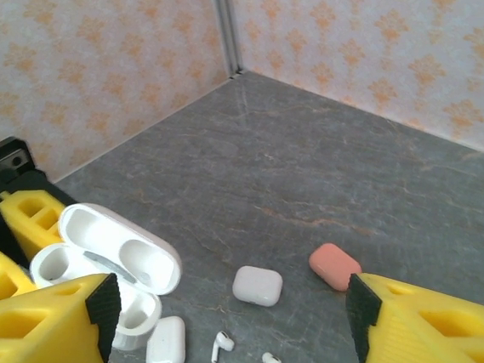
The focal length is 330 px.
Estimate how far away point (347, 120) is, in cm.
64.7
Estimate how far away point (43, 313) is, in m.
0.068
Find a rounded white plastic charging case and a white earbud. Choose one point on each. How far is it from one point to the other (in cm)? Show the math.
Rounded white plastic charging case: at (104, 242), depth ~ 14.5 cm
White earbud: at (223, 341), depth ~ 37.1 cm
Difference across the image ~ 17.2 cm
Depth difference = 37.1 - 14.5 = 22.6 cm
Distance = sqrt(difference across the image**2 + depth difference**2) = sqrt(17.2**2 + 22.6**2) = 28.4 cm
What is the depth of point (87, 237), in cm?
14.6
